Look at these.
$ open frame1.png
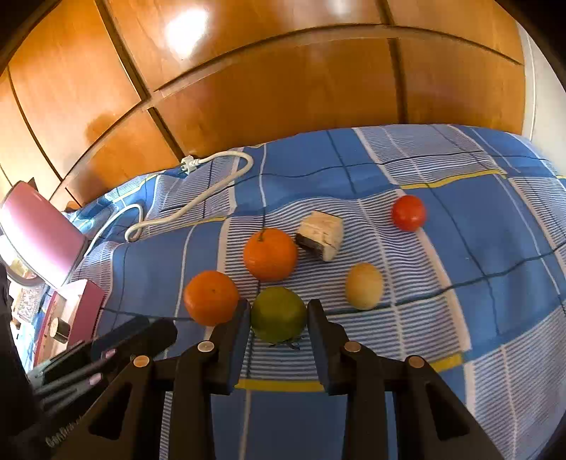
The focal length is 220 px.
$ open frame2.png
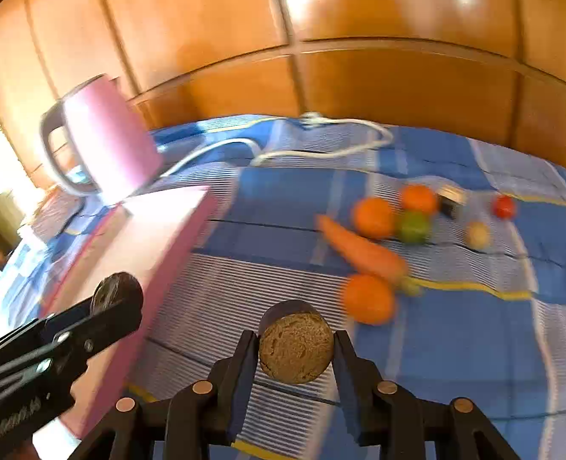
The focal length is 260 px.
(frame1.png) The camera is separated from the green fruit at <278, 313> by 108mm.
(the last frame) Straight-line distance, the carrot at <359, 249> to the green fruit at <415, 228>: 57mm.
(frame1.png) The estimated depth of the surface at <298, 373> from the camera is 113mm.
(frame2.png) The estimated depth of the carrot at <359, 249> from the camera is 209mm.
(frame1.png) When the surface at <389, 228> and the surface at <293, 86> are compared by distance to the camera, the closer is the surface at <389, 228>.
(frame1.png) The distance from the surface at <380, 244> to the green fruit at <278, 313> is 93mm.
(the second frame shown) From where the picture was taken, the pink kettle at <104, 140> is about 337mm away.
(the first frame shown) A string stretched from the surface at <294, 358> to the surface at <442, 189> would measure 193mm.
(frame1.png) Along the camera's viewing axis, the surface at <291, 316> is 108mm out.
